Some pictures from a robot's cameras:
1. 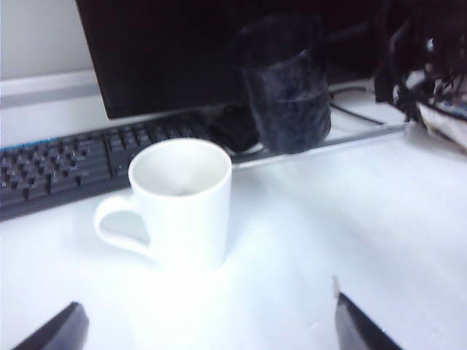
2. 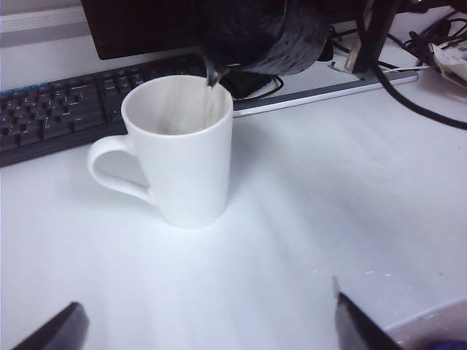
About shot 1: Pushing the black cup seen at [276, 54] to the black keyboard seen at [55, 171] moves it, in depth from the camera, farther
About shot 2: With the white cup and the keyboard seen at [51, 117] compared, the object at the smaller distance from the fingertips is the white cup.
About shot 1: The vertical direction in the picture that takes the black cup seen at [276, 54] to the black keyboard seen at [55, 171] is down.
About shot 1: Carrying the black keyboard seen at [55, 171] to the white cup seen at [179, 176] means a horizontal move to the right in the frame.
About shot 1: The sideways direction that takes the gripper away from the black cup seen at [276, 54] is left.
